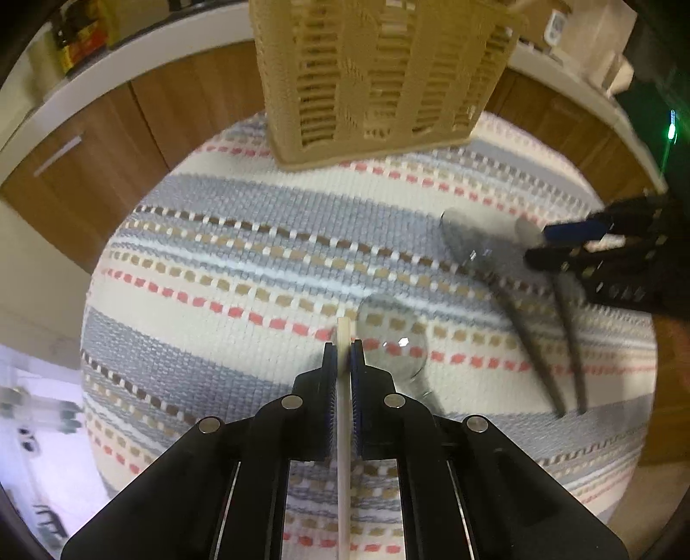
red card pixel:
Not found
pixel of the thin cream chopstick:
(344, 431)
